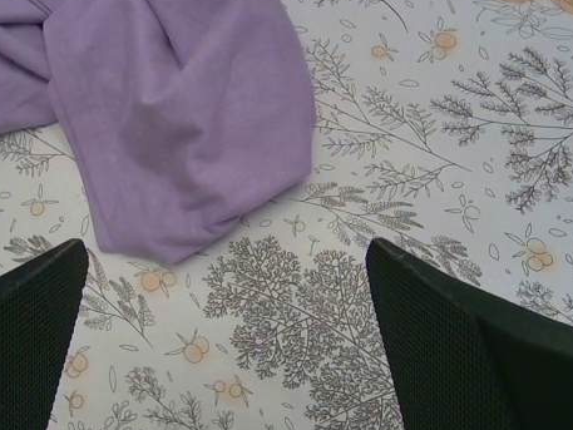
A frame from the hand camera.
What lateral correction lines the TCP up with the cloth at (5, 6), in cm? 13.9 centimeters left
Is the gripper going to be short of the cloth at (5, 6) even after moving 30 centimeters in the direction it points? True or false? False
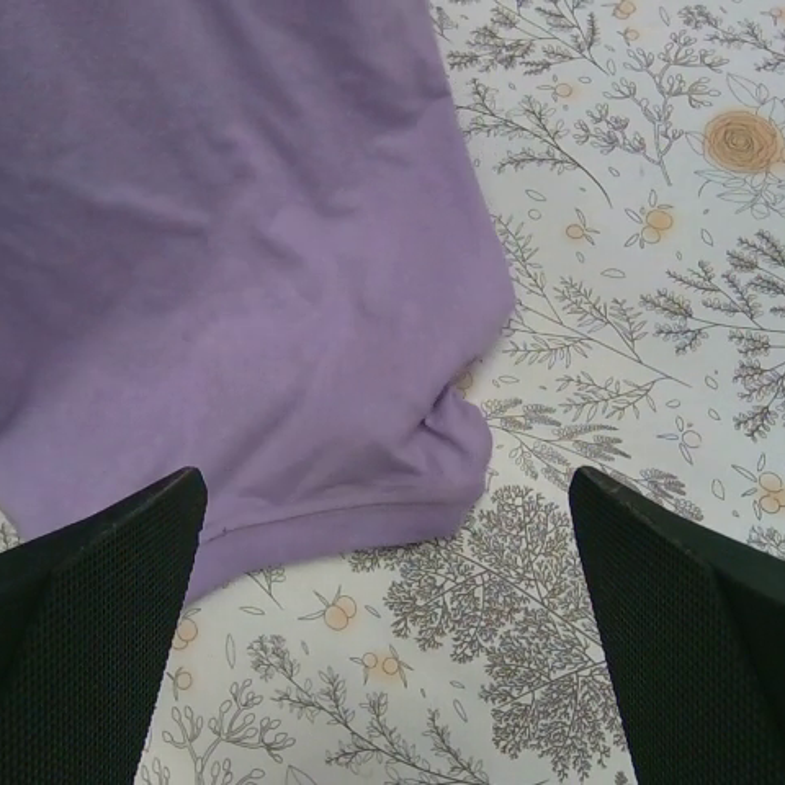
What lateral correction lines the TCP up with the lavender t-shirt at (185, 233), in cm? 9.3 centimeters left
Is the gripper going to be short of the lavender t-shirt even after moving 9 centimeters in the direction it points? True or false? True
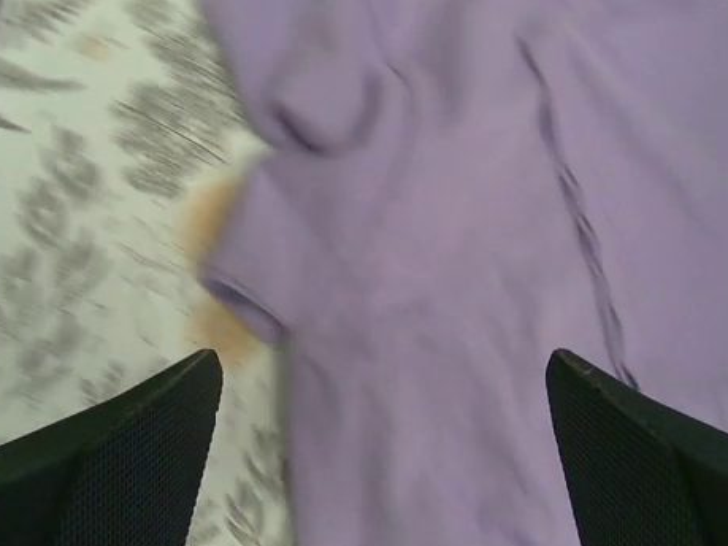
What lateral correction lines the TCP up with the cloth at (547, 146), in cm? 7.9 centimeters right
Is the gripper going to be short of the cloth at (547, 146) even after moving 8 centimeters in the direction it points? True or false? True
